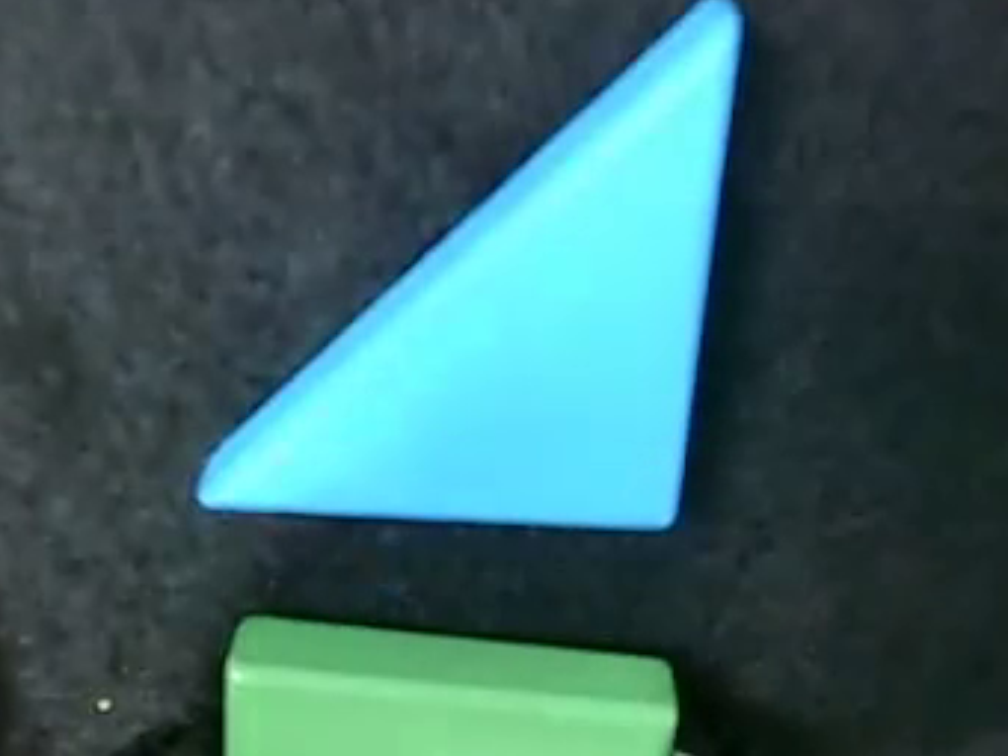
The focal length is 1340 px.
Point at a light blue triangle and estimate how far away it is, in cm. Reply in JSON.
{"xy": [511, 389], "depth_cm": 9.4}
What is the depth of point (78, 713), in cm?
11.7
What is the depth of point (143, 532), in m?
0.105
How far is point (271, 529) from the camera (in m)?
0.105
